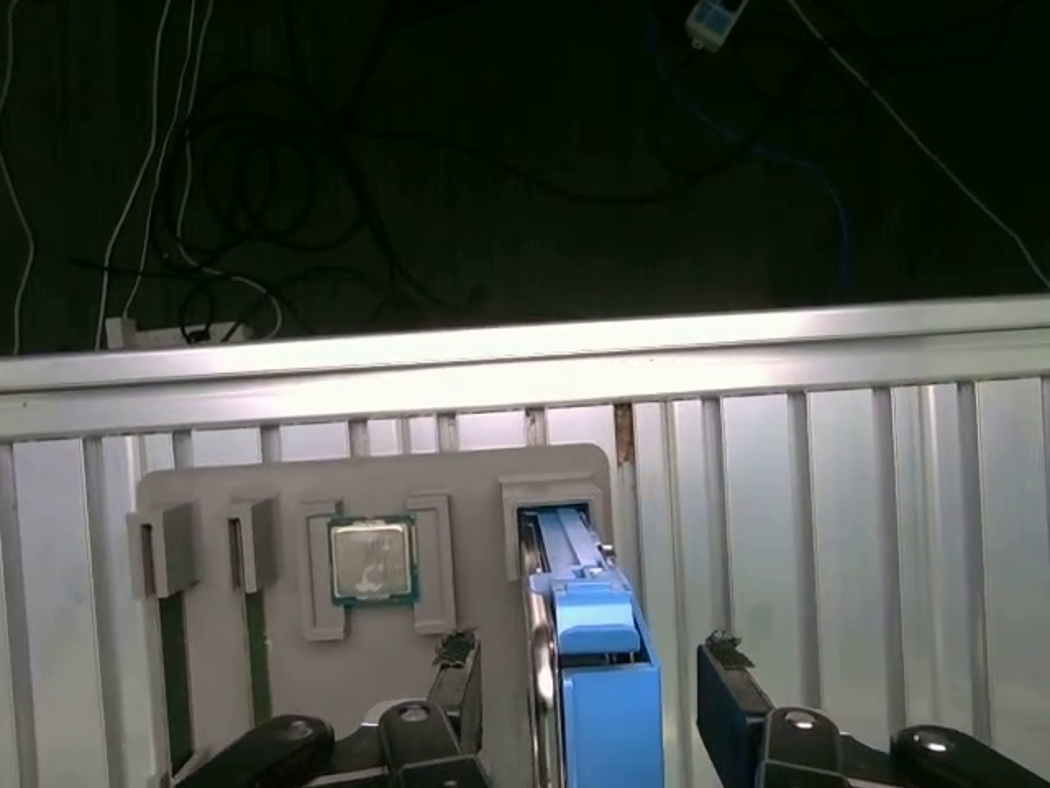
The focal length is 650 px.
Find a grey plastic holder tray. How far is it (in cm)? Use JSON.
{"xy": [250, 526], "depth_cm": 26.0}
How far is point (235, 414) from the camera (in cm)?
28.9
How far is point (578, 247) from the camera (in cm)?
111.3
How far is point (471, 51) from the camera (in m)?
1.094
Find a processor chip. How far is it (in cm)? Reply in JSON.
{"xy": [373, 562], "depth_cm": 27.2}
